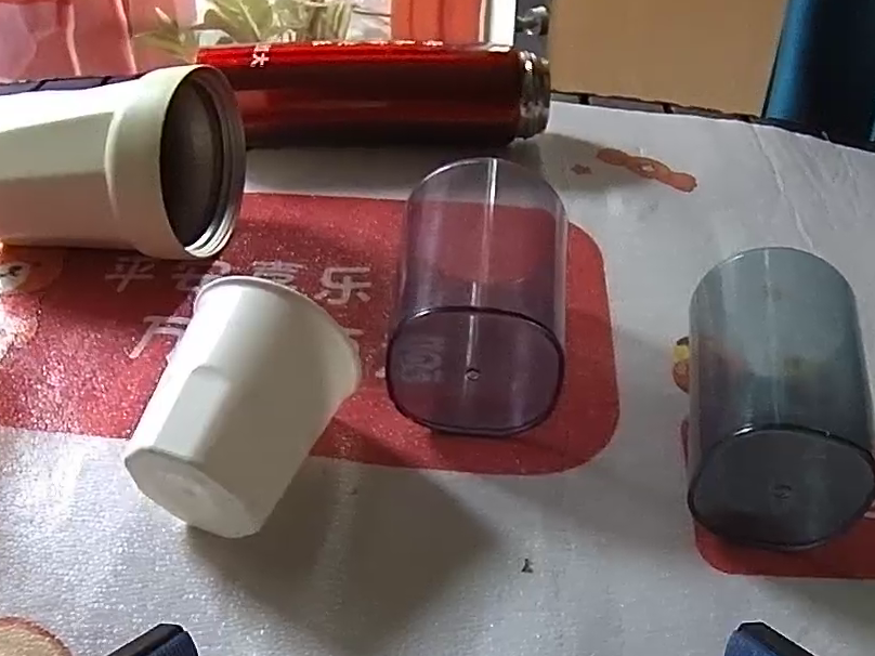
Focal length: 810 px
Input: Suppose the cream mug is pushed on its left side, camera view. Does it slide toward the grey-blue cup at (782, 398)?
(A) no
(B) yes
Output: B
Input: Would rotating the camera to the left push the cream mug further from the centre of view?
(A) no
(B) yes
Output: A
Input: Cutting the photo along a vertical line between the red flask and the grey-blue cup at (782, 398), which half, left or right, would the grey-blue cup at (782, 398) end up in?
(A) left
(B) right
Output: B
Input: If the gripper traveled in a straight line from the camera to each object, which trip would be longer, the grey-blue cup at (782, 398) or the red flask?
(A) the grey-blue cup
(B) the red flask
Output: B
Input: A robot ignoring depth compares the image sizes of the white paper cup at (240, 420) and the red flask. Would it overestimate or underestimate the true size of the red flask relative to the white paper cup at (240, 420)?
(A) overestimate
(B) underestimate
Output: B
